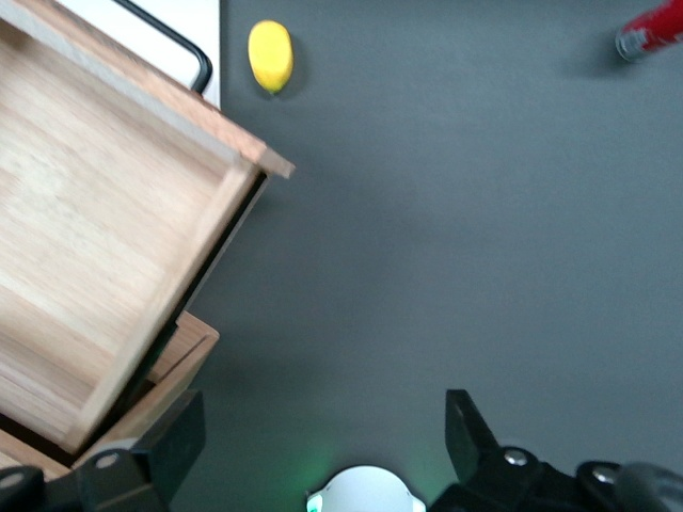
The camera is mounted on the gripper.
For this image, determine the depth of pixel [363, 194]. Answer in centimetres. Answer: 58.2 centimetres.
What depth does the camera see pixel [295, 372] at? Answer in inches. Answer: 24.8 inches.
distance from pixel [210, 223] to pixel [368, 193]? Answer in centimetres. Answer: 30.5 centimetres.
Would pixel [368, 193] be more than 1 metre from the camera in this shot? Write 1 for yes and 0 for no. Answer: 0
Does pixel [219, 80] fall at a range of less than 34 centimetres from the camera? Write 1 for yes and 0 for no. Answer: 0
